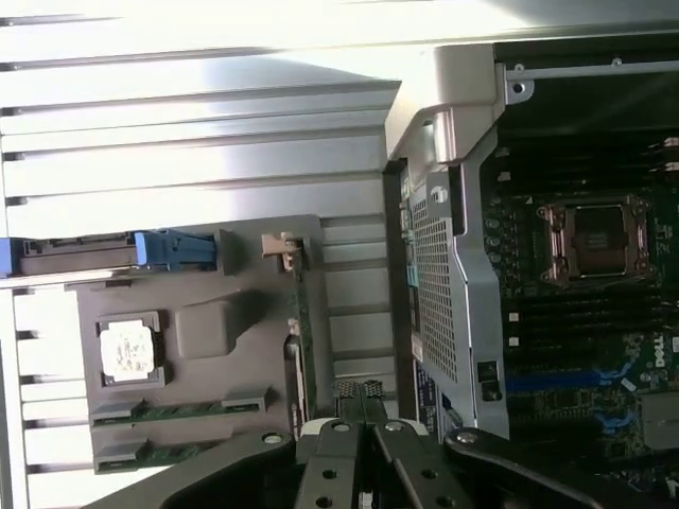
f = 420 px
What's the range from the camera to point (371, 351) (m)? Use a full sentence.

From where the picture was taken, point (371, 351) is about 0.372 m away.

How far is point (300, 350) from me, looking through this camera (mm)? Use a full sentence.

Point (300, 350) has a depth from the camera of 294 mm.

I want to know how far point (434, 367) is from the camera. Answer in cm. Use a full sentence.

The camera sees point (434, 367) at a depth of 28.3 cm.

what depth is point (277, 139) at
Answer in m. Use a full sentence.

Looking through the camera, point (277, 139) is about 0.371 m away.

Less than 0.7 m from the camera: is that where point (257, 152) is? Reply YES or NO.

YES

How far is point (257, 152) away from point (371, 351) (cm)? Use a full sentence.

The Euclidean distance from point (257, 152) to point (371, 351) measures 20.4 cm.

